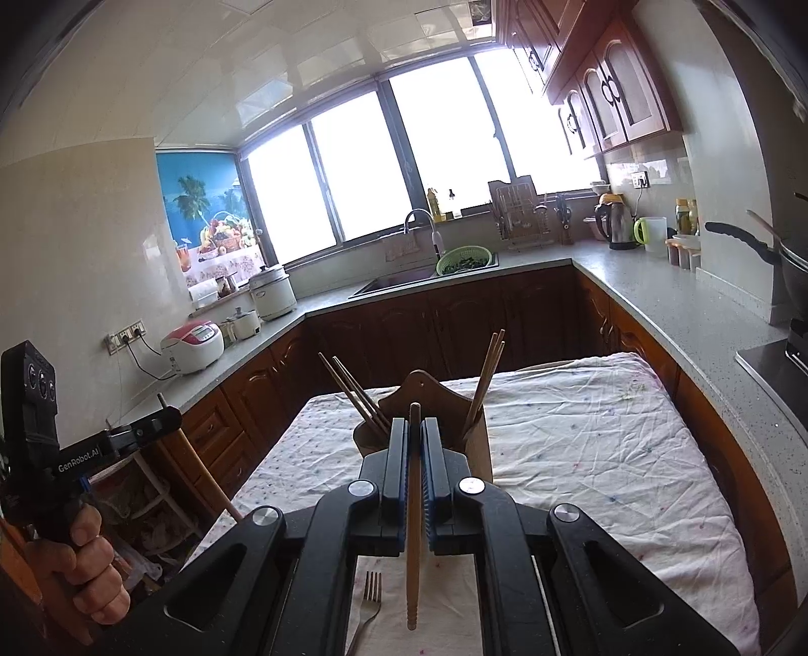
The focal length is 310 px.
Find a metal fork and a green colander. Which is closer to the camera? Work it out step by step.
Metal fork: pixel (368, 601), depth ≈ 26.5 cm
Green colander: pixel (465, 260), depth ≈ 166.3 cm
Depths: 26.5 < 166.3
Closer to the camera: metal fork
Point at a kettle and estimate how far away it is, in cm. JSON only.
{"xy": [614, 227], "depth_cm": 113.9}
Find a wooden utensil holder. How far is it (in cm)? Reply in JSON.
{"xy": [432, 394], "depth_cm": 36.2}
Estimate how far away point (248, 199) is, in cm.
215.6
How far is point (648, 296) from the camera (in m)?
0.642
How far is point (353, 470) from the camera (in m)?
0.496
